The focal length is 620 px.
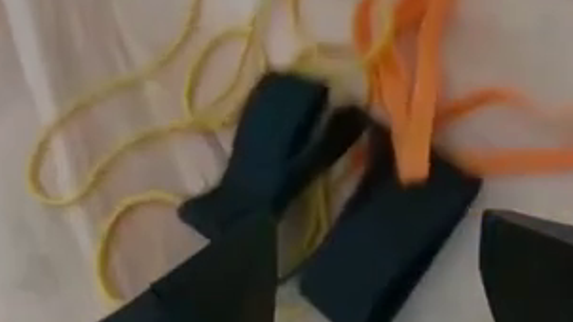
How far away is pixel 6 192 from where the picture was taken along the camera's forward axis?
23.4 cm

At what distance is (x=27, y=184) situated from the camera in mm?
231

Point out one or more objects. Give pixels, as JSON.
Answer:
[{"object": "rubber bands", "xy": [336, 144]}]

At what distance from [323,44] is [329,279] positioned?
0.259 feet

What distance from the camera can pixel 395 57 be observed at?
0.583 feet

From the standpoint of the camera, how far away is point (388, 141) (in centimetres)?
16.3

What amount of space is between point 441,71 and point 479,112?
0.057 feet

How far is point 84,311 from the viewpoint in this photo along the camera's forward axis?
8.11 inches

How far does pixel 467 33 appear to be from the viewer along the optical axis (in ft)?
0.588

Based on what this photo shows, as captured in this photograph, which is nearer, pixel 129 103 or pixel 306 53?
pixel 306 53

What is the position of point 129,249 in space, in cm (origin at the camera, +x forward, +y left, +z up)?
(20.6, 5.1, -2.9)

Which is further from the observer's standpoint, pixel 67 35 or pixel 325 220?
pixel 67 35

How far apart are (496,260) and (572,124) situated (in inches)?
3.07

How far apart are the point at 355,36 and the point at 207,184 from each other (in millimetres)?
67

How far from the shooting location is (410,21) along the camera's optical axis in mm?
181

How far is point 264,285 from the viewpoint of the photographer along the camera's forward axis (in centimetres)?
9.8

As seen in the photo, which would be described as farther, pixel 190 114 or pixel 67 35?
pixel 67 35

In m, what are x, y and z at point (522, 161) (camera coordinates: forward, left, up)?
(0.162, -0.063, 0.000)
